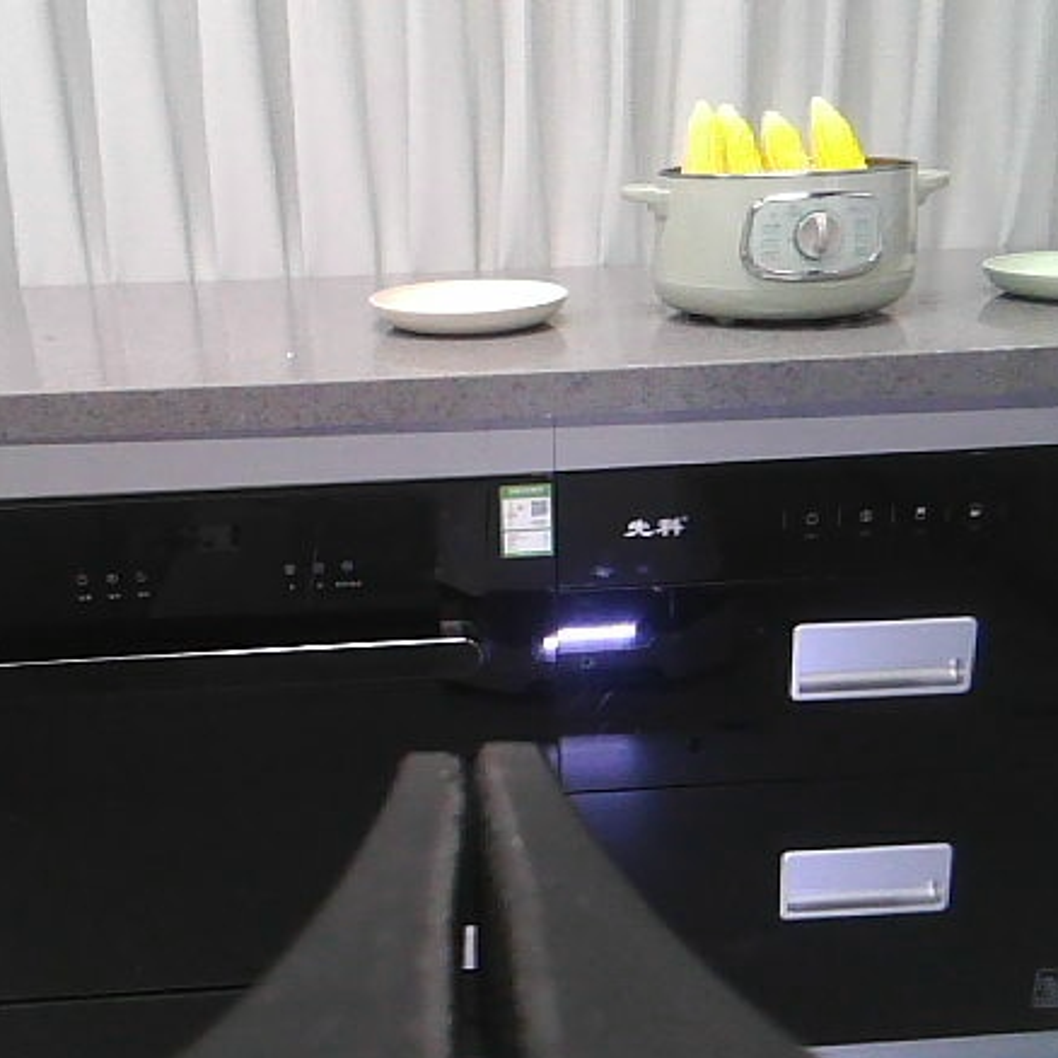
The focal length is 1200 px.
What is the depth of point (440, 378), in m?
0.978
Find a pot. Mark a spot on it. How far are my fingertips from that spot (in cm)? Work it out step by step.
Where the fingertips would meet: at (466, 830), depth ≈ 12.0 cm
Pot: at (817, 242), depth ≈ 104.1 cm
Ahead = object depth - fingertip depth = 104.1 - 12.0 = 92.1 cm
Right of the fingertips ≈ 30.5 cm
Down from the fingertips ≈ -28.1 cm
Distance = √(ahead² + right² + down²) = √(92.1² + 30.5² + (-28.1)²) = 101.0 cm
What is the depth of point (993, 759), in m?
1.136
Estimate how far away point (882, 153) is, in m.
1.561
